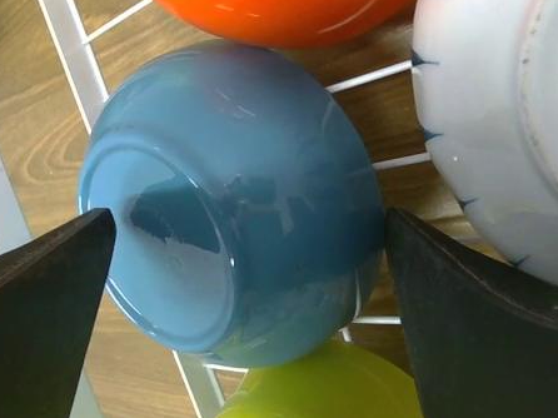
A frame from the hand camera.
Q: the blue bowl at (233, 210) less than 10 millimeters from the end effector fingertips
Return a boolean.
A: False
